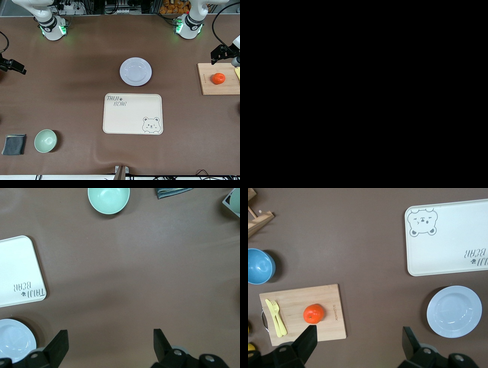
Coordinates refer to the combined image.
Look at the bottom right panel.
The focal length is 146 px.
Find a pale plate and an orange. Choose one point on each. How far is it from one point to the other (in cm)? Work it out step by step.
Pale plate: pixel (454, 311), depth ≈ 60.3 cm
Orange: pixel (313, 313), depth ≈ 54.9 cm
Offset in the image plane ≈ 56.6 cm
Depth offset = 60.3 - 54.9 = 5.4 cm
Straight-line distance = √(offset in the image plane² + depth offset²) = √(56.6² + 5.4²) = 56.9 cm
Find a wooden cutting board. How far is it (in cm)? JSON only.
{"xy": [301, 300], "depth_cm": 60.0}
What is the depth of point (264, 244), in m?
0.581
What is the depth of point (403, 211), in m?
0.556
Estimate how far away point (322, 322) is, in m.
0.614
